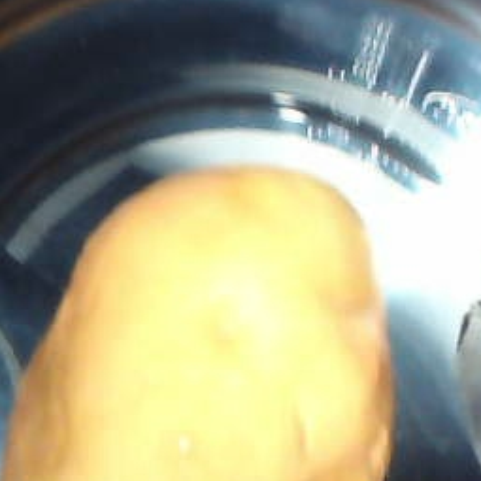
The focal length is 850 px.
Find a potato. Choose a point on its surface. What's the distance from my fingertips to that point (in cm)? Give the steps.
Where the fingertips would meet: at (163, 334), depth ≈ 13.4 cm
Potato: at (206, 398), depth ≈ 11.7 cm
Ahead = object depth - fingertip depth = 11.7 - 13.4 = -1.7 cm
Right of the fingertips ≈ 0.6 cm
Down from the fingertips ≈ 0.6 cm
Total distance = sqrt(ahead^2 + right^2 + down^2) = sqrt((-1.7)^2 + 0.6^2 + 0.6^2) = 1.9 cm
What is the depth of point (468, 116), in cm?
17.4
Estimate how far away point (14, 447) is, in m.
0.136
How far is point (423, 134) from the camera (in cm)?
18.5
